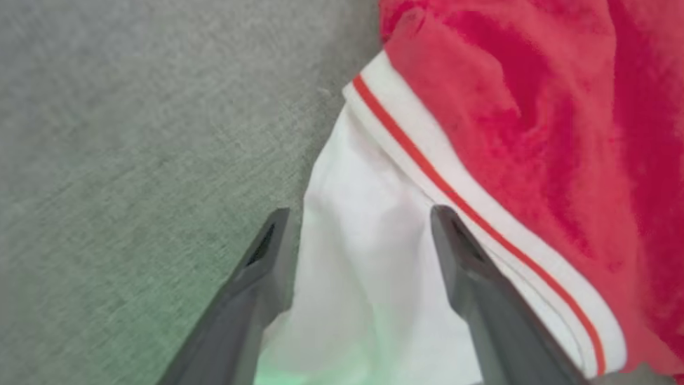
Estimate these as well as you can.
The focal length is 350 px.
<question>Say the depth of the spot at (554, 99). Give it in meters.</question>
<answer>Roughly 0.124 meters.</answer>
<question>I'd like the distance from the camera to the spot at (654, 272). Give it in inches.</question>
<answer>Roughly 5.9 inches.</answer>
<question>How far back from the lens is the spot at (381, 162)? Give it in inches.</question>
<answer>Roughly 4.9 inches.</answer>
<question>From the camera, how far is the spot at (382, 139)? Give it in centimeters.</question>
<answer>Roughly 12.0 centimeters.</answer>
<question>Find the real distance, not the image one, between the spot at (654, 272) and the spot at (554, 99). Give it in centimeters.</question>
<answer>Roughly 10.1 centimeters.</answer>
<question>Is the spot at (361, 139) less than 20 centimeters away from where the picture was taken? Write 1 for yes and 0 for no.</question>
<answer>1</answer>
